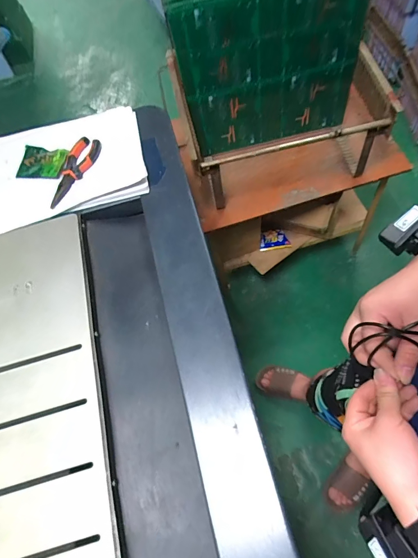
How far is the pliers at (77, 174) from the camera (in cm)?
62.3
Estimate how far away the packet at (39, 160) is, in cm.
63.7
